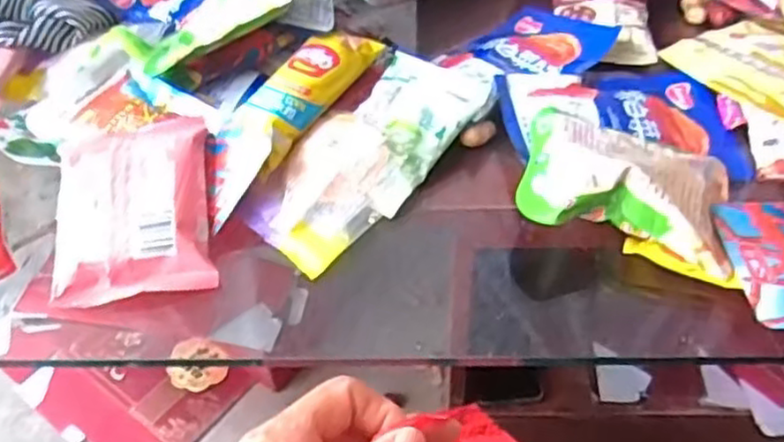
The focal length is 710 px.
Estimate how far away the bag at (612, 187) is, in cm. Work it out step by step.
Opposite edges: (514, 197), (730, 264)
Actual size ≈ 14.9 cm
Apparent size = sqrt((730 - 514)^2 + (264 - 197)^2) = 226 px
Depth = focal length * actual size / apparent size = 710 * 14.9 / 226 = 46.8 cm
